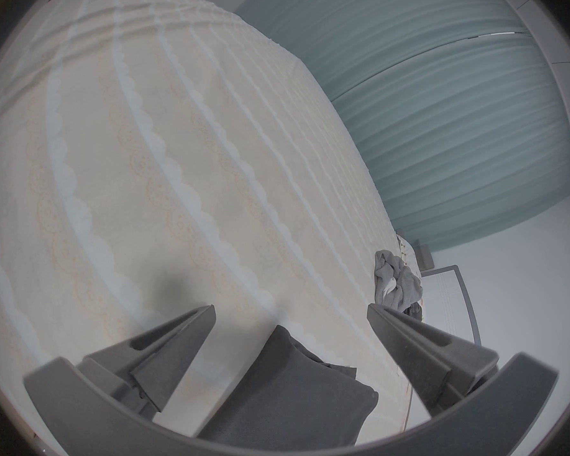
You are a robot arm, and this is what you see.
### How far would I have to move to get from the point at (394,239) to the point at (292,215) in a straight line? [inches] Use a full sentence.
A string stretched from the point at (394,239) to the point at (292,215) would measure 41.6 inches.

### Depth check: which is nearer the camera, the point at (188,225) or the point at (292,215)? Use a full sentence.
Of the point at (188,225) and the point at (292,215), the camera is closer to the point at (188,225).

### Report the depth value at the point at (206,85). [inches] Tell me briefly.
The point at (206,85) sits 6.5 inches from the camera.

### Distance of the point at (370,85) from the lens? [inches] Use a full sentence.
The camera is separated from the point at (370,85) by 37.1 inches.

